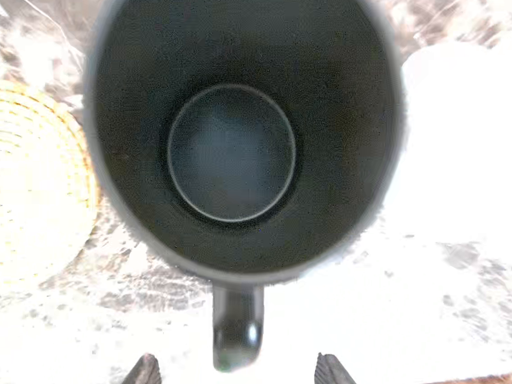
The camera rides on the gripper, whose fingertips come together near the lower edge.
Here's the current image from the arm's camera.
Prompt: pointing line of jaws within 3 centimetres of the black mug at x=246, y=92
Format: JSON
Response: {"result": false}

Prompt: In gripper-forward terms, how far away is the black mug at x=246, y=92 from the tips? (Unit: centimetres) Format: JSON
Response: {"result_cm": 11.0}

